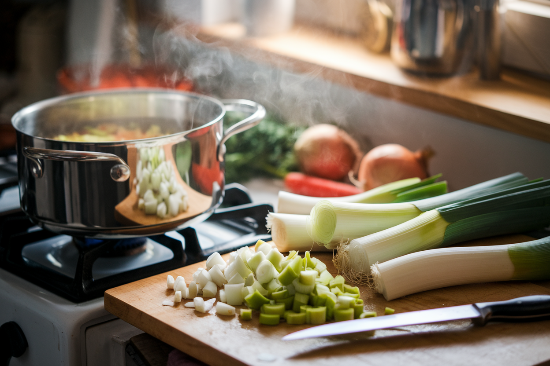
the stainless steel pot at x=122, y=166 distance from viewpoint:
80 cm
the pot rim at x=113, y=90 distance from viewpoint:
98 cm
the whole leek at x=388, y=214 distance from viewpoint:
86 cm
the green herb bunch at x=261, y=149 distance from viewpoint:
117 cm
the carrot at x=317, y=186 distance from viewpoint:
109 cm
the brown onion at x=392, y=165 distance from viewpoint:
103 cm
